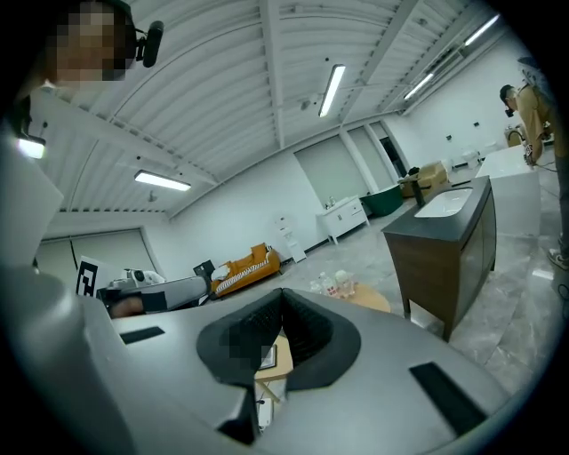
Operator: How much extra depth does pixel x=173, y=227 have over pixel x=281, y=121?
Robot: Estimated 1.27 m.
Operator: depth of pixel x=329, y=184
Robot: Around 3.44 m.
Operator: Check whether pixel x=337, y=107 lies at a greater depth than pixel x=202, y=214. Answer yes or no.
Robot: No
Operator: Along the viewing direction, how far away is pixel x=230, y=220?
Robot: Roughly 3.38 m.
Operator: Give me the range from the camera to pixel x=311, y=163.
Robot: Its depth is about 3.42 m.
